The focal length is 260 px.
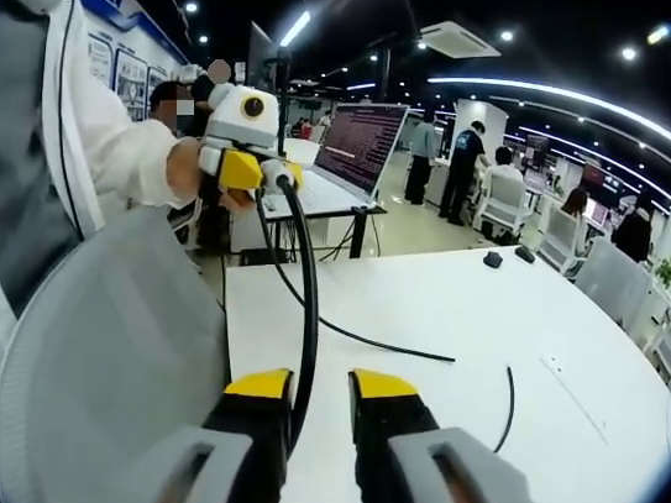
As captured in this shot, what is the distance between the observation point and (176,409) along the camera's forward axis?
0.206 meters

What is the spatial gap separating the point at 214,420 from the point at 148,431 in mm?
199

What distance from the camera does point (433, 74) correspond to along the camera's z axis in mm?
4202

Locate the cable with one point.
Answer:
(307, 293)

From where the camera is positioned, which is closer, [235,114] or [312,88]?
[235,114]

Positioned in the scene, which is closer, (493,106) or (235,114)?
(235,114)

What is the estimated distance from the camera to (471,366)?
0.381 metres

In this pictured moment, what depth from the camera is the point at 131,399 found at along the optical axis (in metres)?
0.156

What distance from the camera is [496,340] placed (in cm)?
44.3

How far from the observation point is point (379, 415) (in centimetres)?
7.3

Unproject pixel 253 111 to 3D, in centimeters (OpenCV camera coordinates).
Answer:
(-8.0, -14.0, 22.4)

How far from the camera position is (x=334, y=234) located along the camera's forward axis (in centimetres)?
216.2

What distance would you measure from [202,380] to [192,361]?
0.028 m

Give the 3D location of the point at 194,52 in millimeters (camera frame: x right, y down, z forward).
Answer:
(-2128, -3105, 2698)

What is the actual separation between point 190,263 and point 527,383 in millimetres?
629

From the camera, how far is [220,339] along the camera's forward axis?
37.4 centimetres

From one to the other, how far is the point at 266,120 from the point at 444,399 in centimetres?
43.2

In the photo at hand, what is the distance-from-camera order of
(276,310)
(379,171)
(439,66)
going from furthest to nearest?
(439,66)
(379,171)
(276,310)
